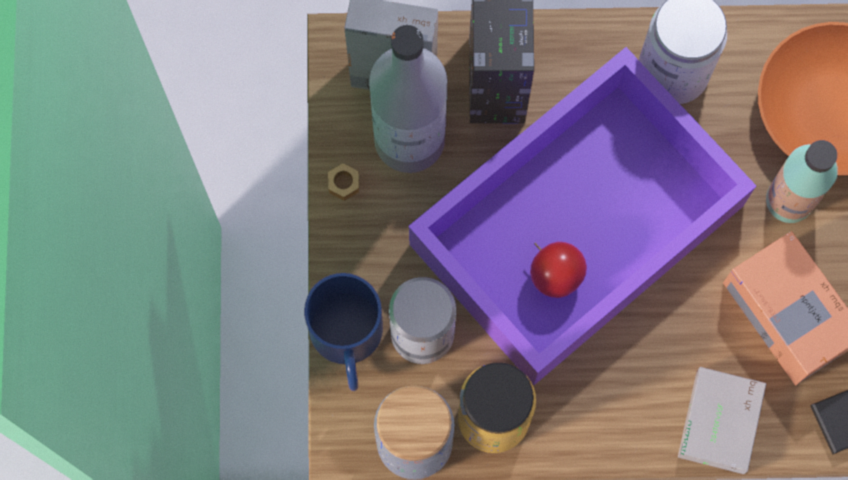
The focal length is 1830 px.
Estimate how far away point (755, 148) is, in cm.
197.3
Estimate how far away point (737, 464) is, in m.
1.86
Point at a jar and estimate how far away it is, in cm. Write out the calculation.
Position in the image: (496, 407)
Edges: (460, 395), (531, 419)
Size in pixels = √((531 - 460)² + (419 - 395)²) = 75 px
Actual size ≈ 7.2 cm
Depth = focal length × actual size / size in pixels = 1830 × 7.2 / 75 = 175.7 cm
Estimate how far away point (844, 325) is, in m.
1.86
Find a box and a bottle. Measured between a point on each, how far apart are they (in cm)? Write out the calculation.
Box: pixel (722, 420), depth ≈ 187.3 cm
Bottle: pixel (408, 103), depth ≈ 176.9 cm
Gap across the image ≈ 45.1 cm
Depth gap = 187.3 - 176.9 = 10.4 cm
Straight-line distance = √(gap across the image² + depth gap²) = √(45.1² + 10.4²) = 46.3 cm
